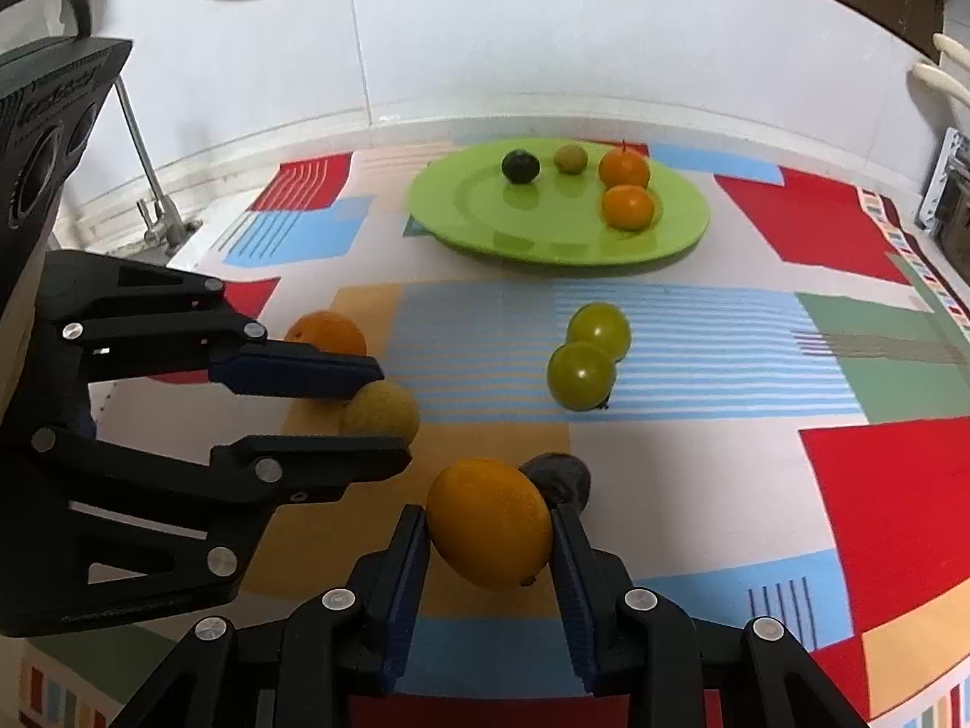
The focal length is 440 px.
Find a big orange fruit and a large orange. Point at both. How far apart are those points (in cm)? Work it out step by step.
Big orange fruit: at (622, 167), depth ≈ 28.7 cm
Large orange: at (487, 518), depth ≈ 10.7 cm
Difference in the image plane ≈ 22.8 cm
Depth difference = 28.7 − 10.7 = 18.0 cm
Total distance = √(difference in the image plane² + depth difference²) = √(22.8² + 18.0²) = 29.0 cm
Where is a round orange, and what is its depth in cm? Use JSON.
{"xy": [329, 331], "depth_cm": 17.6}
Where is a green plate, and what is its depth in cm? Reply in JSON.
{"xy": [464, 199], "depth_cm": 30.1}
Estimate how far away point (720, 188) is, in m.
0.33
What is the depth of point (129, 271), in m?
0.10
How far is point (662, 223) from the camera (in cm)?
26.3
